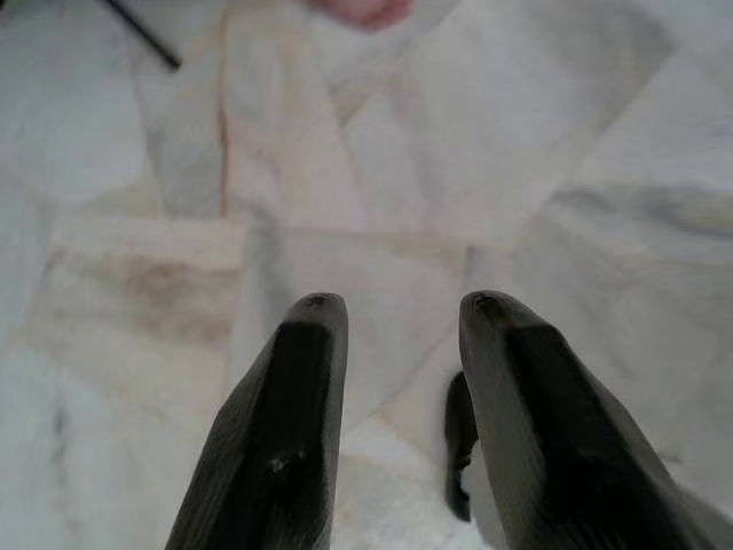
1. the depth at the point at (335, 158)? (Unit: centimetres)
about 75.3 cm
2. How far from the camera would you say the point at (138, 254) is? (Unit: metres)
about 0.763 m
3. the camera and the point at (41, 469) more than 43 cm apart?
yes
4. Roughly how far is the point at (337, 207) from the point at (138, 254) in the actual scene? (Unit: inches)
about 13.4 in
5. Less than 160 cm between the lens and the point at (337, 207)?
yes
